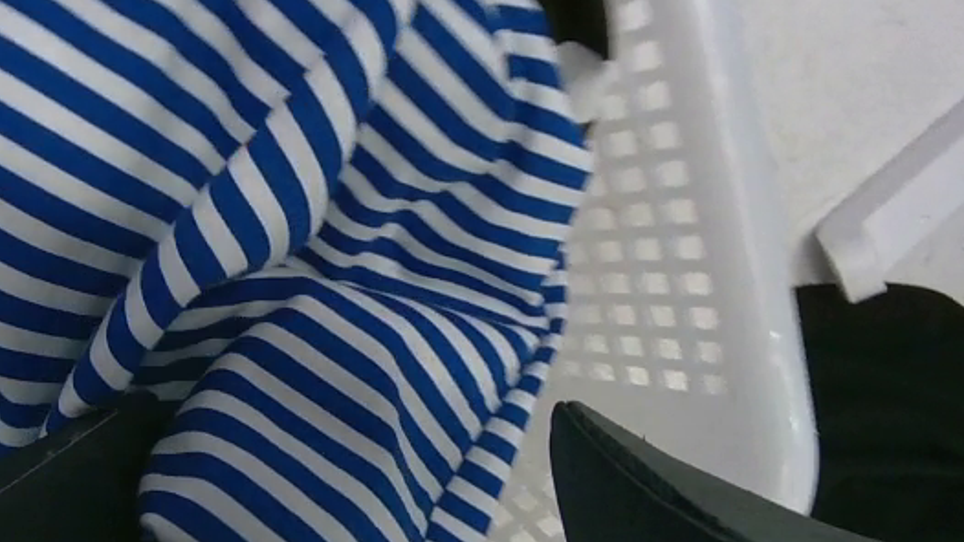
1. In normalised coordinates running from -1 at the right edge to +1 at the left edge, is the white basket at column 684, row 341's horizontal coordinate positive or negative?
negative
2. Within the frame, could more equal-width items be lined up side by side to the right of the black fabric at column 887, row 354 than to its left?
no
